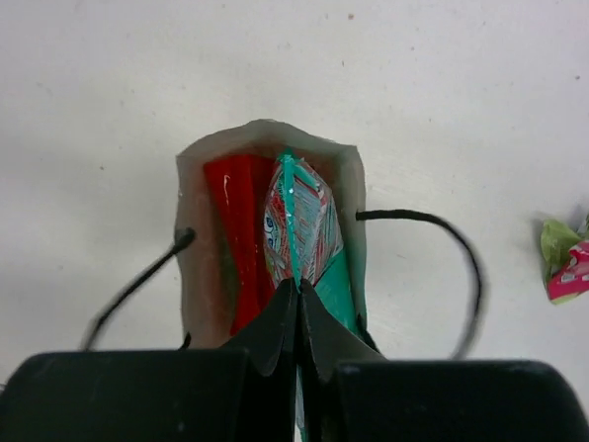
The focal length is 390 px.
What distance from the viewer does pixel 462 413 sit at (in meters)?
0.03

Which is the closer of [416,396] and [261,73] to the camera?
[416,396]

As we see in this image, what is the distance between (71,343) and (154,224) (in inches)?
6.39

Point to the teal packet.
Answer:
(297, 216)

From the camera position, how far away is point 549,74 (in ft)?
1.33

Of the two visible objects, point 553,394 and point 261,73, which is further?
point 261,73

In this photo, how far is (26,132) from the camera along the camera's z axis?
15.87 inches

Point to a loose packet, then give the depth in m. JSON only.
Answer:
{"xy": [576, 270], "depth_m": 0.378}

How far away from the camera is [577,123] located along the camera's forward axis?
0.41 m

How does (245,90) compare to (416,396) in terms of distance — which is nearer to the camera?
(416,396)

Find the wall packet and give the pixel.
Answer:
(235, 225)

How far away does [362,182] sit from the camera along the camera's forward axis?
413 mm

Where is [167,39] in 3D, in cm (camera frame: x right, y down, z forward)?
(-12.9, -18.4, 39.8)

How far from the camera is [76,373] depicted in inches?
1.31

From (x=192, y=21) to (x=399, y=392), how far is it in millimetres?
439

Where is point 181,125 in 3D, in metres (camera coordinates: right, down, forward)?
(-0.117, -0.099, 0.405)

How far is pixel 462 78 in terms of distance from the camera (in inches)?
15.91

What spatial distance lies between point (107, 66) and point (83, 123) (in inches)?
2.45

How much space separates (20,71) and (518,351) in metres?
0.61

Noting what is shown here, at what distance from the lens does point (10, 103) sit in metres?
0.40
